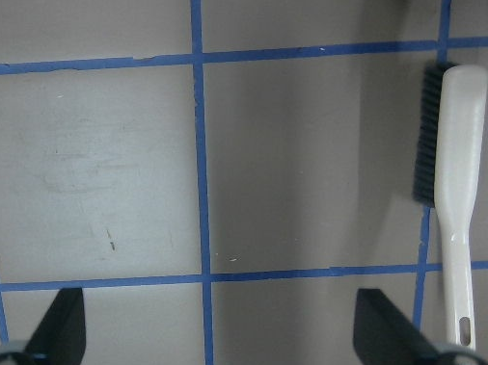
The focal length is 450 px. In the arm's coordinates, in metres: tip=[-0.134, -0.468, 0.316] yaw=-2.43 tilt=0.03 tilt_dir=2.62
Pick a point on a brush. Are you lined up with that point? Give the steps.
Brush: at (454, 90)
Going straight down, the gripper lands at: (201, 155)
Gap right in the picture ≈ 0.221 m
Gap up in the picture ≈ 0.065 m
Picture right, in the arm's axes = (cos(yaw), sin(yaw)) = (cos(-2.43), sin(-2.43)) = (-0.757, -0.653)
Picture up, in the arm's axes = (-sin(yaw), cos(yaw)) = (0.653, -0.757)
Move = gap right × picture right + gap up × picture up = 0.221 × (-0.757, -0.653) + 0.065 × (0.653, -0.757) = (-0.125, -0.194) m
Goal = tip + move = (-0.134, -0.468) + (-0.125, -0.194) = (-0.259, -0.662) m
Distance to move = √((-0.125)² + (-0.194)²) = 0.231 m
Lined up (within 0.02 m)? 0.231 ≥ 0.02, so no
